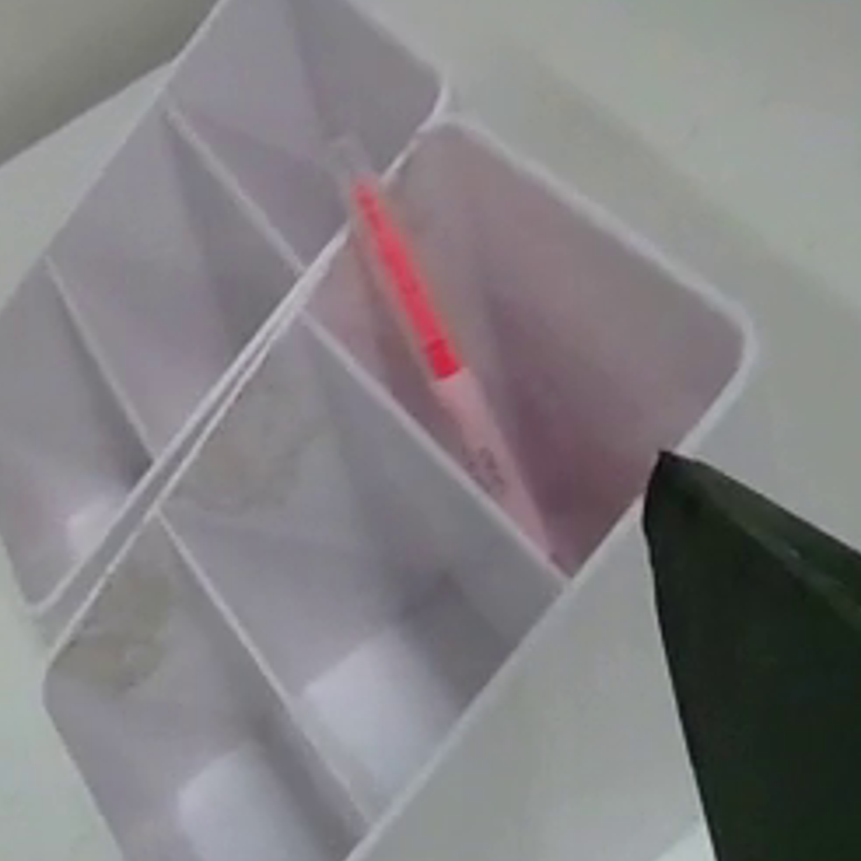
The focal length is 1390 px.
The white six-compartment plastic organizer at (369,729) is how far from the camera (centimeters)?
34.6 cm.
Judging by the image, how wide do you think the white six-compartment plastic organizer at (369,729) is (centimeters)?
21.7 cm.
